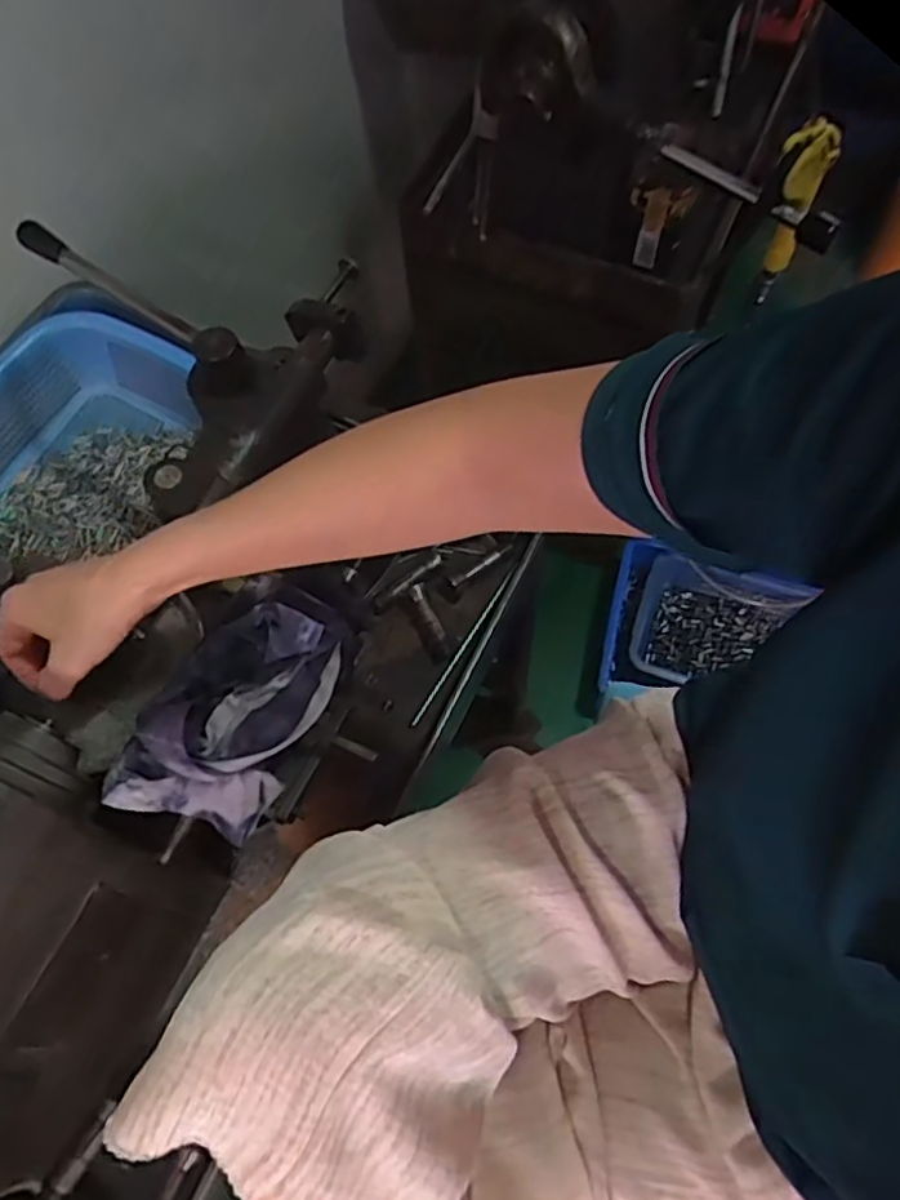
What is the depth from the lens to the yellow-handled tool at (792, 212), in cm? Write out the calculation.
Opposite edges: (835, 125), (752, 308)
Real size across the line of sight ≈ 16.4 cm
Size in the image = √((835 − 752)² + (308 − 125)²) = 201 px
Focal length ≈ 770 px
Depth = focal length × real size / size in the image = 770 × 16.4 / 201 = 62.8 cm
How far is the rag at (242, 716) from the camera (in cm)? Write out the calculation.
Opposite edges: (292, 586), (164, 814)
Real size across the line of sight ≈ 15.6 cm
Size in the image = √((292 − 164)² + (814 − 586)²) = 261 px
Depth = focal length × real size / size in the image = 770 × 15.6 / 261 = 46.0 cm
